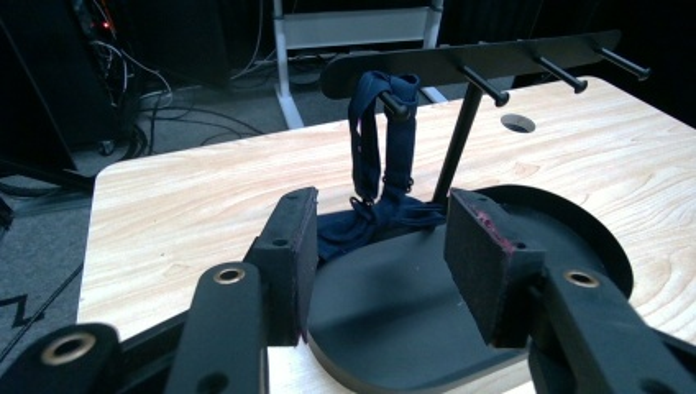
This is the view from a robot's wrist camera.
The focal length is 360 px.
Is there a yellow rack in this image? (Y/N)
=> N.
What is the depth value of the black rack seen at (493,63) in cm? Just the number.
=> 22.8
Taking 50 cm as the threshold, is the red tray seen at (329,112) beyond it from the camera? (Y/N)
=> Not visible.
